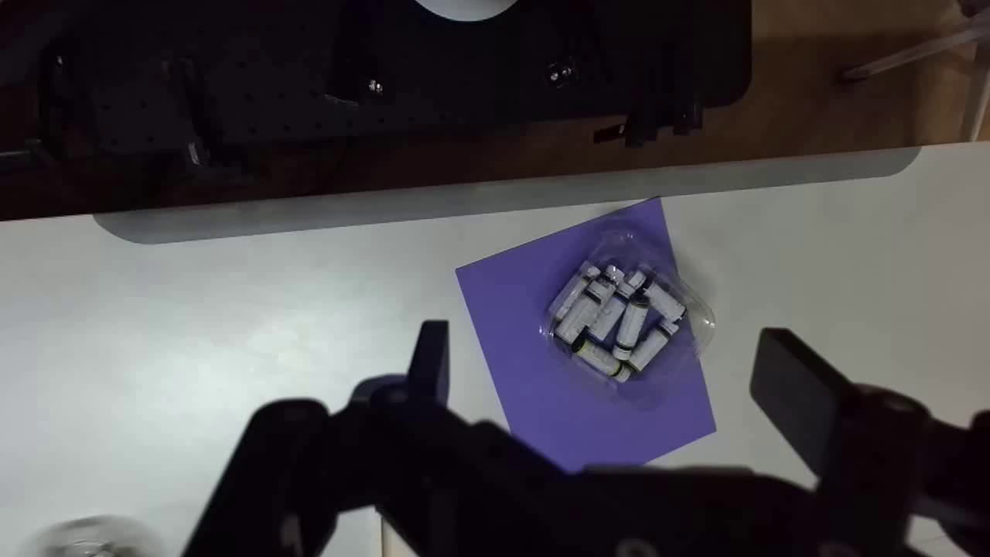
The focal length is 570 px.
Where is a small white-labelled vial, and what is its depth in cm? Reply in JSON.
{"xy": [634, 318], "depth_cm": 65.9}
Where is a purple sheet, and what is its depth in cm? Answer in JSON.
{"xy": [585, 428], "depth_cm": 71.1}
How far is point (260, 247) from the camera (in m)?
0.594
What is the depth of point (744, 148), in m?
1.667
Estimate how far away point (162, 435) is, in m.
0.607
